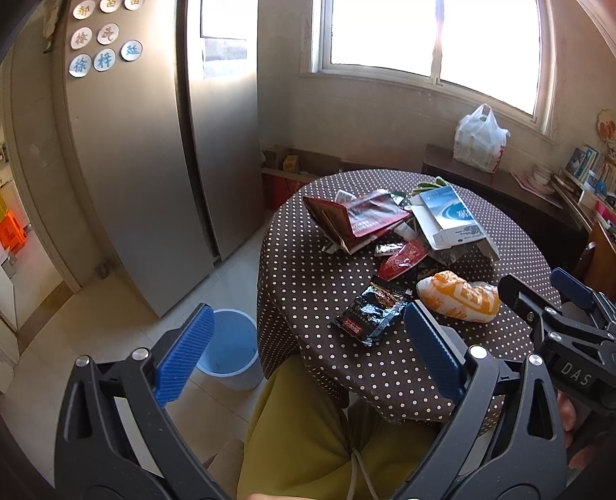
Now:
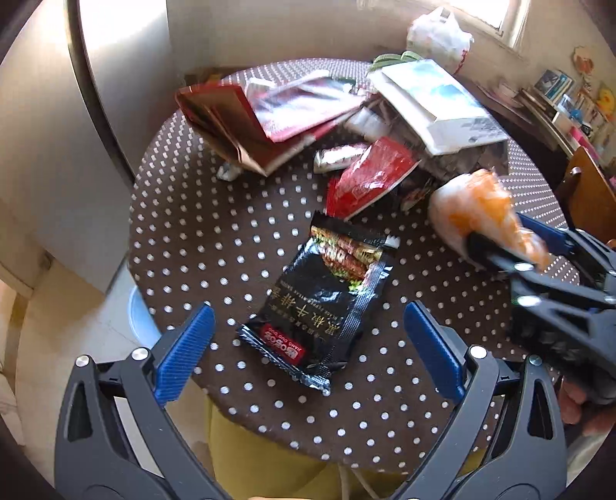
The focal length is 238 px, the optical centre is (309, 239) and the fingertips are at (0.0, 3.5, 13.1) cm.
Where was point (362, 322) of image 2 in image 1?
[389, 325]
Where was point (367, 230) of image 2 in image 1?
[397, 286]
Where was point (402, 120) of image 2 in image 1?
[422, 231]
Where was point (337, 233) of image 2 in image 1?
[382, 286]
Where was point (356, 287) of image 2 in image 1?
[388, 309]
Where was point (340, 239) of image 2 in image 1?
[383, 288]
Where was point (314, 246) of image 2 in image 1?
[371, 289]
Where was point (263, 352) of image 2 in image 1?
[342, 330]
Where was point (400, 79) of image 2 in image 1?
[429, 200]
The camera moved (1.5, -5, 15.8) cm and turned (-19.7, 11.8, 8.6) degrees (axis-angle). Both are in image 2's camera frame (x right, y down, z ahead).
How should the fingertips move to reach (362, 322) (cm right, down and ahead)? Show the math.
Same point in image 1: (389, 325)
Lens distortion: too large to triangulate
Estimated depth ≈ 12.1 cm
Right of the camera ≈ 2.9 cm
Down from the camera ≈ 4.5 cm
From the fingertips = (right, down, depth) − fingertips = (2.9, 4.5, 12.1) − (0.0, 3.5, 13.1) = (2.9, 1.0, -1.0) cm
Is that point where the fingertips would close? maybe
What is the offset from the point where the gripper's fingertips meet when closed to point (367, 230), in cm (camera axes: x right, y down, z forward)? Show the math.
Same point in image 1: (397, 286)
Lens distortion: too large to triangulate
Estimated depth ≈ 14.9 cm
Right of the camera = (x − centre x) × depth / focal length = (367 − 309) × 14.9 / 238 = 3.6 cm
Down from the camera = (y − centre y) × depth / focal length = (230 − 239) × 14.9 / 238 = -0.6 cm
From the fingertips = (right, down, depth) − fingertips = (3.6, -0.6, 14.9) − (0.0, 3.5, 13.1) = (3.6, -4.1, 1.8) cm
Is that point where the fingertips would close? no
